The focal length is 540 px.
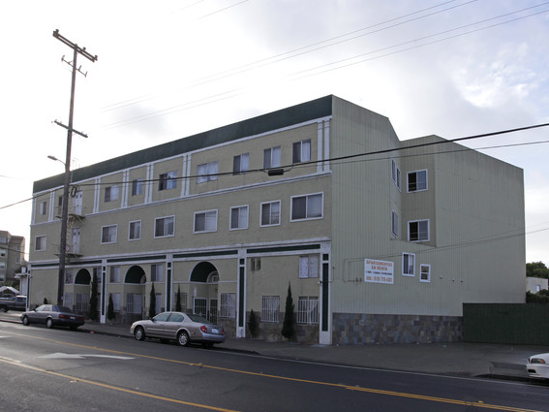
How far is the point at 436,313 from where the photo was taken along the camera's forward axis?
2936 centimetres

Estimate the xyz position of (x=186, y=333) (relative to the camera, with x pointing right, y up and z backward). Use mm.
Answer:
(-3485, -5055, -21255)

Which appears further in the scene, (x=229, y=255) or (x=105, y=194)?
(x=105, y=194)

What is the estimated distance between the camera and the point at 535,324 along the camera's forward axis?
92.4 feet

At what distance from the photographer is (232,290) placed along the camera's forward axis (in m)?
27.7

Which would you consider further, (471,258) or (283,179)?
(471,258)

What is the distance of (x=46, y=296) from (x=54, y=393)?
35536 mm

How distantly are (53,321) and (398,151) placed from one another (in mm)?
21334

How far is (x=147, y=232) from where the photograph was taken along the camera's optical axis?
33800 mm

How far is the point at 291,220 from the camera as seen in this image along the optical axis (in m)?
25.6

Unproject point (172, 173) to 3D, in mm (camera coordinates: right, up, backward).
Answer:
(-6219, 2016, -32806)

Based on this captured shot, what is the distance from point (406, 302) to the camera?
1076 inches

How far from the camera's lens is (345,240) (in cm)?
2448

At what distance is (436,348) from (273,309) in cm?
765

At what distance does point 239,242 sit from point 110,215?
1320cm

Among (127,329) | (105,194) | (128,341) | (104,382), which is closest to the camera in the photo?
(104,382)

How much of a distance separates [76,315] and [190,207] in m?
8.55

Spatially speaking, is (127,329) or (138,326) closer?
(138,326)

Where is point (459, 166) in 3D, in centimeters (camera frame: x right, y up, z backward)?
(1147, 246, -3322)

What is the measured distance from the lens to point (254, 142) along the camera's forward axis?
92.4ft

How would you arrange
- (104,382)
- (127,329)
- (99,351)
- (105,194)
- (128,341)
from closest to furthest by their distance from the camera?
(104,382) → (99,351) → (128,341) → (127,329) → (105,194)

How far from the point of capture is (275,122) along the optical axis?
27.3 m

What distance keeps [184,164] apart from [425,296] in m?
15.6
